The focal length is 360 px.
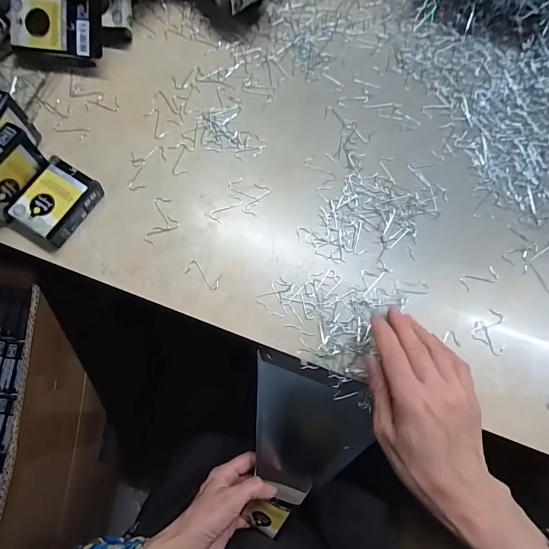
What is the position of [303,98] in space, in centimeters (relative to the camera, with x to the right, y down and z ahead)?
(2.8, -18.4, 41.7)

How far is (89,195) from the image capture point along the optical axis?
34.6cm

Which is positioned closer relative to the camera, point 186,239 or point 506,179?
point 186,239

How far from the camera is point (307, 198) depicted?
377 millimetres

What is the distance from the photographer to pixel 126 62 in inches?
16.49

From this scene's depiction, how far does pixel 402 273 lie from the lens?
357mm

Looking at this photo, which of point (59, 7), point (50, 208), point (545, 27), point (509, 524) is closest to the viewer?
point (509, 524)

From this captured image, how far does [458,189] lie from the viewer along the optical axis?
1.284ft

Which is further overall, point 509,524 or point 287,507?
point 287,507

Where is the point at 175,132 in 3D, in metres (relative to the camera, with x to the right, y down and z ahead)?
(-0.106, -0.145, 0.394)

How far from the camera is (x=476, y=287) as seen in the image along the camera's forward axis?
0.36 meters

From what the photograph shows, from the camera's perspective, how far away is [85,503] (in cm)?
48.1

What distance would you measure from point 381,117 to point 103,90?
0.30 metres

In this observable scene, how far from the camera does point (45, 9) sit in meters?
0.39

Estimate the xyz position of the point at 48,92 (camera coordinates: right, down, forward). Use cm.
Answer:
(-24.5, -19.1, 40.0)

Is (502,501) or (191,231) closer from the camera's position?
(502,501)

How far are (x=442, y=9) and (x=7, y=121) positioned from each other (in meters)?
0.47

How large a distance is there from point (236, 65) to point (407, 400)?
1.266 ft

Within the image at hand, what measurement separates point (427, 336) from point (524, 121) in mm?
277

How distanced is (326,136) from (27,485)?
0.49m

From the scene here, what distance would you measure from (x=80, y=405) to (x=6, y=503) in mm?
166

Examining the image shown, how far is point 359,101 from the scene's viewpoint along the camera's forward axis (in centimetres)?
42.1

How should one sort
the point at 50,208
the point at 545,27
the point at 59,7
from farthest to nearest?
the point at 545,27
the point at 59,7
the point at 50,208
